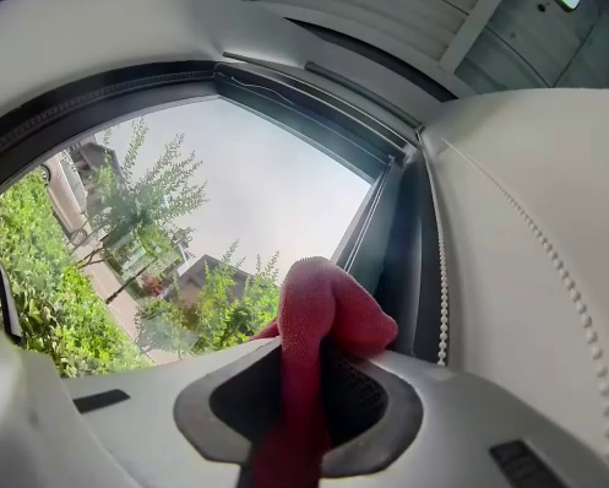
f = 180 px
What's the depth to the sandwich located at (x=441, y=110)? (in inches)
Sandwich not visible
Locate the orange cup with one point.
Orange cup not visible
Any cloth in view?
Yes
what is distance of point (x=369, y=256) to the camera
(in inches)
7.2
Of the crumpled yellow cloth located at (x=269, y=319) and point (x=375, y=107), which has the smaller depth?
Can't see any crumpled yellow cloth
